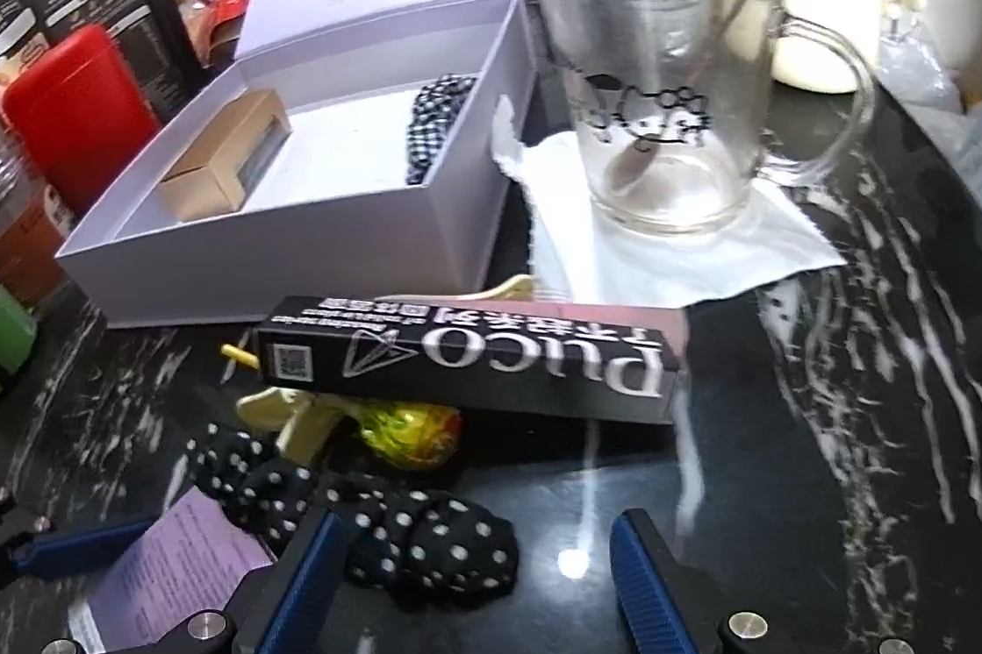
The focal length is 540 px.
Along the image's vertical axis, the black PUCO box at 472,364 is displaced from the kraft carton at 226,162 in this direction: down.
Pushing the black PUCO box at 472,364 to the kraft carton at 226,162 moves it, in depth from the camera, farther
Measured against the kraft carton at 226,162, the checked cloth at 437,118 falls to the right in the image.
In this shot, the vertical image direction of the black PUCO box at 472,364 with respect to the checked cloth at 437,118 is down.
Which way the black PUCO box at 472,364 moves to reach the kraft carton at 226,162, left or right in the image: left.
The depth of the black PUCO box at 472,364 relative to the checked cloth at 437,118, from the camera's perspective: closer.
